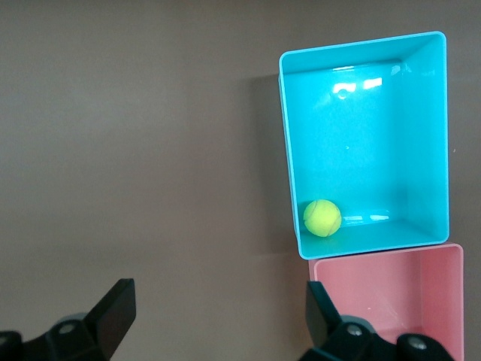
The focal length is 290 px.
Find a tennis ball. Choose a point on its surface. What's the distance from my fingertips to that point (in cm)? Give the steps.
Where the fingertips would meet: pixel (223, 287), depth ≈ 16.4 cm
Tennis ball: pixel (322, 217), depth ≈ 49.8 cm
Ahead = object depth - fingertip depth = 49.8 - 16.4 = 33.4 cm
Right of the fingertips ≈ 14.8 cm
Down from the fingertips ≈ 0.2 cm
Straight-line distance = sqrt(ahead^2 + right^2 + down^2) = sqrt(33.4^2 + 14.8^2 + 0.2^2) = 36.5 cm
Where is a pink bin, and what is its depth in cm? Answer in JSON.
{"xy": [391, 300], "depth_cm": 57.4}
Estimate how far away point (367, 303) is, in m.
0.576
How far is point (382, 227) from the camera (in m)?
0.534
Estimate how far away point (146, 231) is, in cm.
56.3
